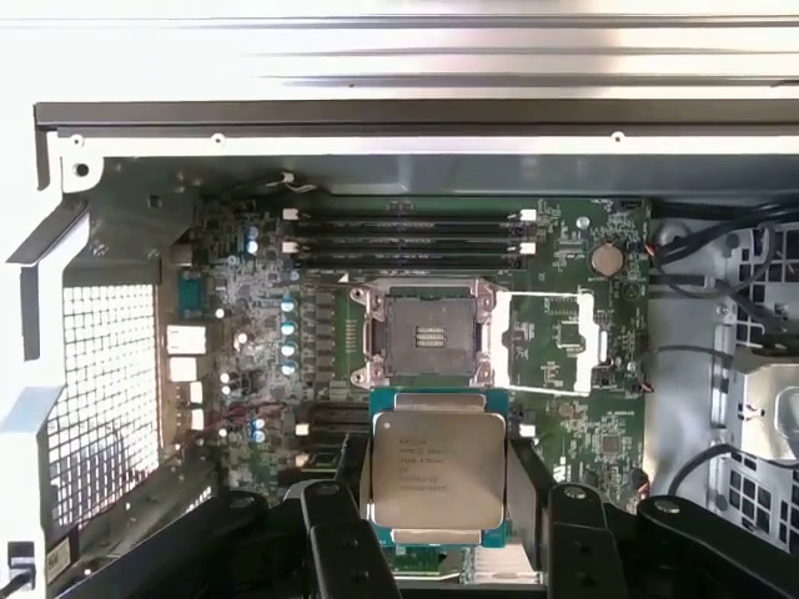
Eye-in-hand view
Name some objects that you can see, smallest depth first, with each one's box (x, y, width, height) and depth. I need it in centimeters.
1. metal CPU socket: [371, 411, 135, 119]; 15.9 cm
2. black cable: [208, 171, 109, 29]; 27.4 cm
3. black cable: [730, 293, 60, 43]; 29.2 cm
4. black cable: [667, 443, 132, 52]; 31.7 cm
5. green computer motherboard: [181, 191, 468, 318]; 31.8 cm
6. metal CPU socket: [386, 297, 91, 80]; 32.2 cm
7. black cable: [650, 222, 128, 78]; 33.0 cm
8. black cable: [652, 195, 143, 27]; 33.1 cm
9. black cable: [657, 205, 142, 60]; 33.3 cm
10. black cable: [638, 344, 96, 48]; 33.9 cm

